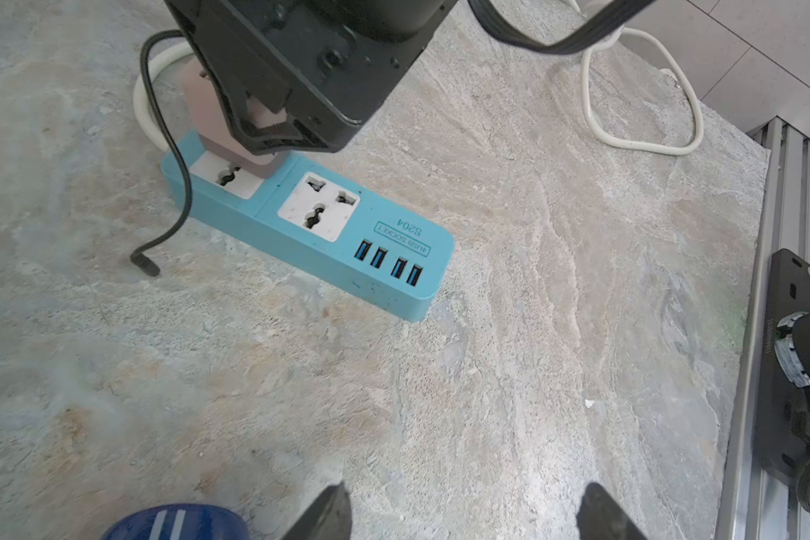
Projected onto the approach axis, the distance from the fingertips to the blue power strip at x=388, y=255 comes to 14.0 centimetres.
To grasp the blue power strip at x=388, y=255, the jaws have to slide left.
